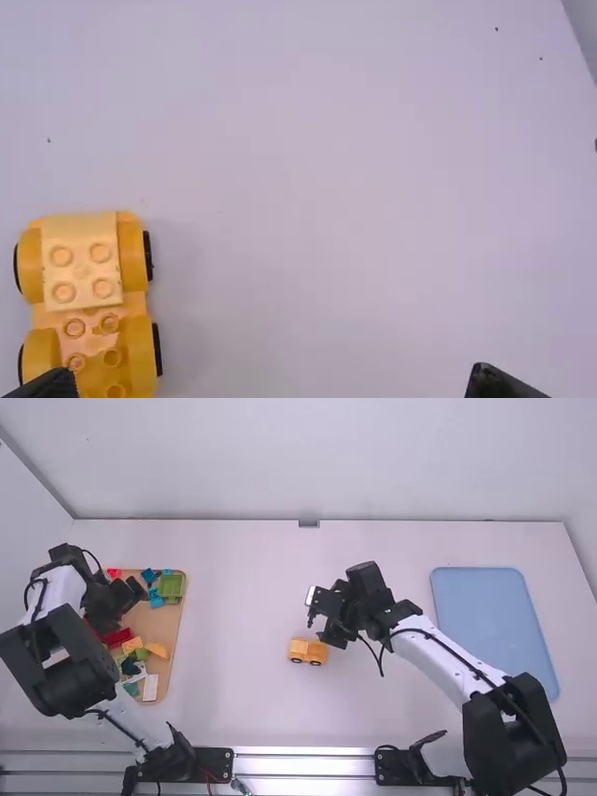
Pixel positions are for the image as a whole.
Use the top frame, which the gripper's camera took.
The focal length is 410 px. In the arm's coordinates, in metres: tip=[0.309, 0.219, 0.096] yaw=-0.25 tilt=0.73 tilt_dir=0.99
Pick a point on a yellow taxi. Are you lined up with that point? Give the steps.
Yellow taxi: at (82, 258)
Where the gripper would land if lowered straight down: (204, 358)
Offset right in the image ≈ -0.060 m
Offset up in the image ≈ 0.047 m
Image right, in the arm's axes = (cos(yaw), sin(yaw)) = (cos(-0.25), sin(-0.25)) = (0.969, -0.247)
Image up, in the arm's axes = (-sin(yaw), cos(yaw)) = (0.247, 0.969)
Move = offset right * image right + offset up * image up = -0.060 * (0.969, -0.247) + 0.047 * (0.247, 0.969) = (-0.047, 0.060) m
Target = tip + move = (0.309, 0.219) + (-0.047, 0.060) = (0.262, 0.279) m
Length of the move = sqrt((-0.047)^2 + 0.060^2) = 0.076 m
Lined up (within 0.02 m)? 0.076 >= 0.02, so no
